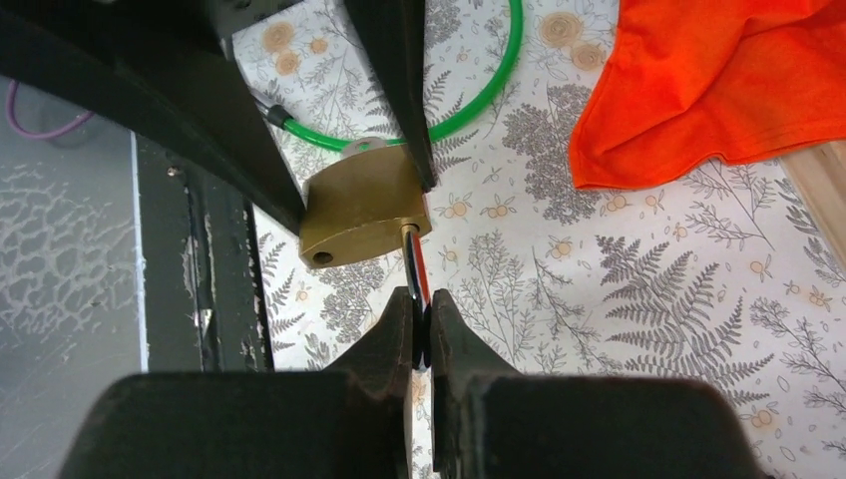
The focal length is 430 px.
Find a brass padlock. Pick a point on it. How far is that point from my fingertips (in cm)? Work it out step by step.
Where the fingertips would meet: pixel (424, 297), depth: about 14.9 cm
Brass padlock: pixel (365, 200), depth: about 15.1 cm
Ahead = object depth - fingertip depth = 15.1 - 14.9 = 0.2 cm
Right of the fingertips: about -2.1 cm
Down from the fingertips: about -3.4 cm
Straight-line distance = sqrt(ahead^2 + right^2 + down^2) = sqrt(0.2^2 + (-2.1)^2 + (-3.4)^2) = 4.0 cm
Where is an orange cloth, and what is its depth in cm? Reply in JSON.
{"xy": [720, 87], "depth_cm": 33.7}
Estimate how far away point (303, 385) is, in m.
0.034
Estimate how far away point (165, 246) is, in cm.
43.5
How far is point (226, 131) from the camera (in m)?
0.136
